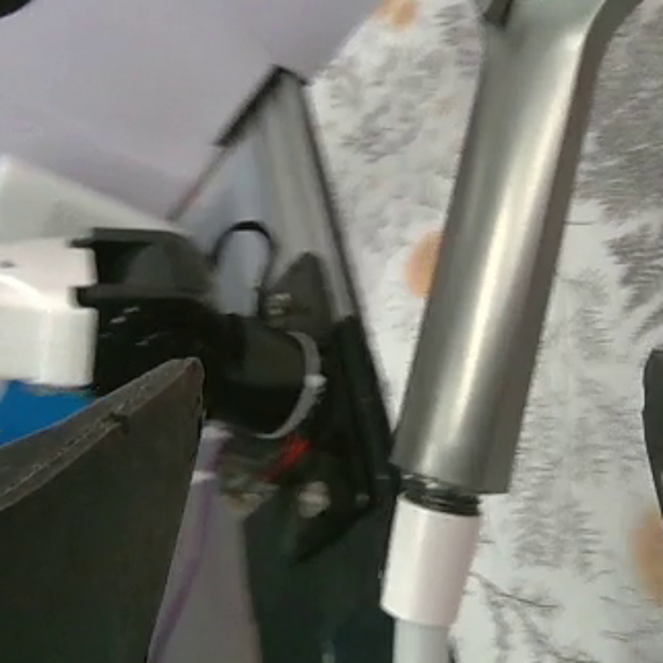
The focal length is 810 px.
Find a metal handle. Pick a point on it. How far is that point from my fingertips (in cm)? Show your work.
Where the fingertips would meet: at (422, 378), depth ~ 14.9 cm
Metal handle: at (474, 366), depth ~ 20.4 cm
Forward = object depth - fingertip depth = 20.4 - 14.9 = 5.5 cm
Right of the fingertips ~ 1.2 cm
Down from the fingertips ~ 0.4 cm
Total distance = sqrt(forward**2 + right**2 + down**2) = sqrt(5.5**2 + 1.2**2 + 0.4**2) = 5.6 cm
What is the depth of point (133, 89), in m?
0.675
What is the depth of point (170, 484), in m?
0.130
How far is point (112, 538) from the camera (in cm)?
10.8
